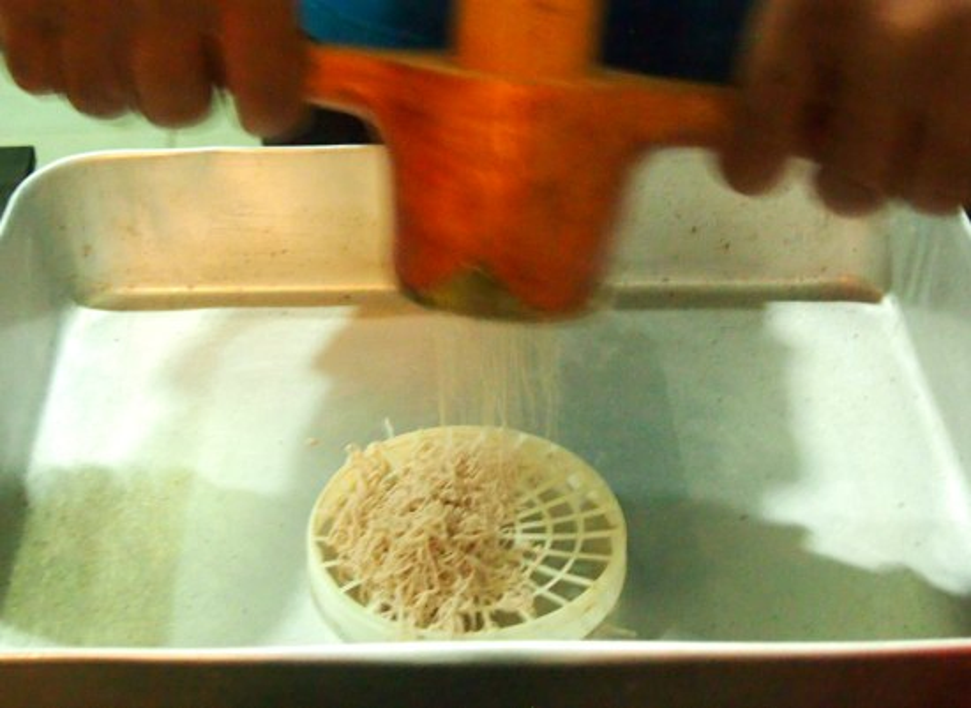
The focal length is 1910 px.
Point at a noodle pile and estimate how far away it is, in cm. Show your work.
Location: (435, 534)
Edge pixels: (348, 463), (534, 610)
Apparent span = √((534 - 348)² + (610 - 463)²) = 237 px
Actual span ≈ 10.3 cm
Distance from the camera = focal length · actual span / apparent span = 1910 · 10.3 / 237 = 83.0 cm
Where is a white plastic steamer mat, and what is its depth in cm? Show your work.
Location: (541, 528)
Edge pixels: (311, 560), (625, 535)
Apparent span = √((625 - 311)² + (560 - 535)²) = 315 px
Actual span ≈ 14.0 cm
Distance from the camera = focal length · actual span / apparent span = 1910 · 14.0 / 315 = 84.9 cm
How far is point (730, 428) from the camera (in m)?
0.936
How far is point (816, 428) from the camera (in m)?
0.935
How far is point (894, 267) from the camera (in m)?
1.006
